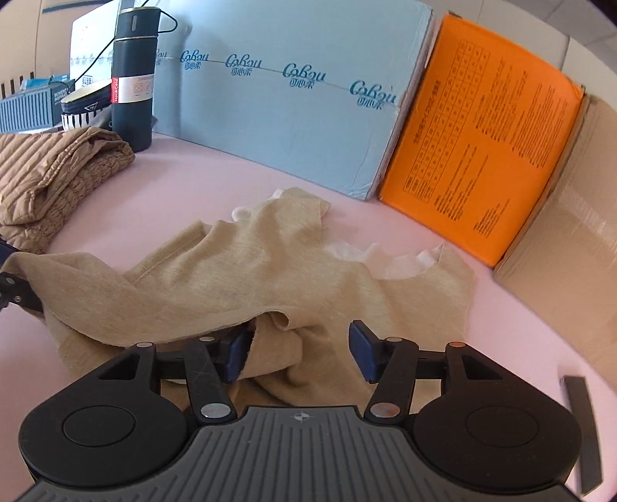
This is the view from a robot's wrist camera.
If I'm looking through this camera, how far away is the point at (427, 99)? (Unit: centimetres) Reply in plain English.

29.7cm, roughly.

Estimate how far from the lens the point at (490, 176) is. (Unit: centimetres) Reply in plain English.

The camera is 29.5cm from the point at (490, 176).

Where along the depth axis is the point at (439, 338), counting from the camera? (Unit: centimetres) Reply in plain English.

Approximately 22.9cm.

